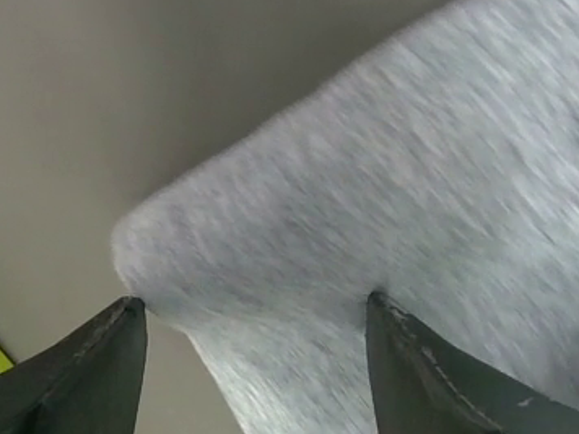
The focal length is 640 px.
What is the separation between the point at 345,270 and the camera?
0.146 meters

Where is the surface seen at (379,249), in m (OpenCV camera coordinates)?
(0.020, 0.007, 0.141)

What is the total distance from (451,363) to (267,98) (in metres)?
0.069

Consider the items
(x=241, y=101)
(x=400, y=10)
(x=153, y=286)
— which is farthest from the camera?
(x=153, y=286)

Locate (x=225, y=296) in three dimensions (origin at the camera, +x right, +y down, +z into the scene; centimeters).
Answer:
(-1.6, 2.0, 15.9)

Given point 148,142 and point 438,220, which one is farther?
point 148,142

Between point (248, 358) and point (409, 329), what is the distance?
63 millimetres

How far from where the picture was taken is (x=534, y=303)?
0.444 feet

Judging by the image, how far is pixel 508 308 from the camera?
0.138 metres

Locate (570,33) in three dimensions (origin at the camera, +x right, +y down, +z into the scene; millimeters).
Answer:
(48, -32, 113)

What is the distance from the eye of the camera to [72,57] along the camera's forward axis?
155mm

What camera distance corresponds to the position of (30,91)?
0.539ft

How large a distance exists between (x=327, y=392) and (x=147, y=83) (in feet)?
0.299

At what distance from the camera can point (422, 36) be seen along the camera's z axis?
12.2 centimetres

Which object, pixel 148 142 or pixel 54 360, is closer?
pixel 54 360

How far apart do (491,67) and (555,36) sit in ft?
0.038

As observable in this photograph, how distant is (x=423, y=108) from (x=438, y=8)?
18 millimetres

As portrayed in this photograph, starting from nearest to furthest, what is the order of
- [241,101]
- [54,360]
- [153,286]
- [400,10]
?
[54,360]
[400,10]
[241,101]
[153,286]

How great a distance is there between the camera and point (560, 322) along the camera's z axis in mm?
135

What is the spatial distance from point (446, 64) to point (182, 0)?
5.8 centimetres

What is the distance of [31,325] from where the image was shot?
204 mm

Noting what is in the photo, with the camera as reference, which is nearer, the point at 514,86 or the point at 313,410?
the point at 514,86

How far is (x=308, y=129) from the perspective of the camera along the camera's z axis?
137 mm
